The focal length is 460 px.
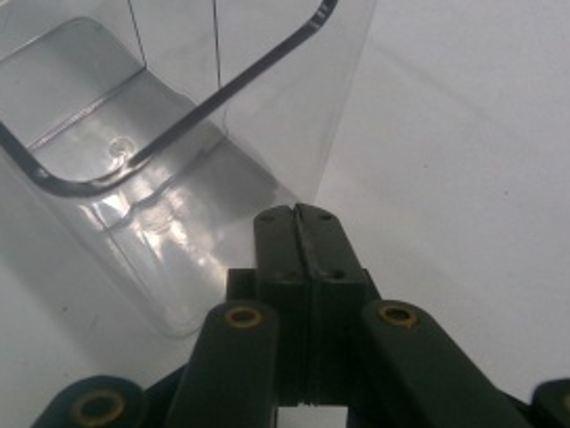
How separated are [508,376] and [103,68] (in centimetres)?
16.7

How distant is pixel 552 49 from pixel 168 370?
185 millimetres

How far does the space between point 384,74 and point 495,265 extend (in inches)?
3.12

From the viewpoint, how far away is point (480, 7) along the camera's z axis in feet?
0.64

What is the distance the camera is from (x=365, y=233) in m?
0.14

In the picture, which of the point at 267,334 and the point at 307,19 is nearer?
the point at 267,334

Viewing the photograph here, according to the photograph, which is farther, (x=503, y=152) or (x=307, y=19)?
(x=307, y=19)

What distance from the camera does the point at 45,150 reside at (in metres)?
0.15

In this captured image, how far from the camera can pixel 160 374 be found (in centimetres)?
12.1

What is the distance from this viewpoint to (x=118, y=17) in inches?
7.01

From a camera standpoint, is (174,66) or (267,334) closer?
(267,334)

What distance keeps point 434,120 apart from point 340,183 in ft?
0.14

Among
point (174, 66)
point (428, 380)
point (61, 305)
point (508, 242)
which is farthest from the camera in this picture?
point (174, 66)

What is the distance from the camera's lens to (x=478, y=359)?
13.1cm

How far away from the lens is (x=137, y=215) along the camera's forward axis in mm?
137

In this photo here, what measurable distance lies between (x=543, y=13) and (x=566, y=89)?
0.04 m

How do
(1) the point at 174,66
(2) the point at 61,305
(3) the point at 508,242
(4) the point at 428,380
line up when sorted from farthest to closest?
(1) the point at 174,66
(3) the point at 508,242
(2) the point at 61,305
(4) the point at 428,380

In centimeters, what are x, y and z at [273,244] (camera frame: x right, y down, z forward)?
(-0.2, 0.6, 9.2)

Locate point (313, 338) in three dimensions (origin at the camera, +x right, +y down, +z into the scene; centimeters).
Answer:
(0.5, 2.1, 7.8)

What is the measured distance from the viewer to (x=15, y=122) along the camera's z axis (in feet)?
0.50

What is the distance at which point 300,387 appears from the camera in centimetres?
7.8

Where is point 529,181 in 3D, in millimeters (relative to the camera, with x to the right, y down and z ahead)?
(81, -11, 158)

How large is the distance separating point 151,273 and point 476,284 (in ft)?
0.32
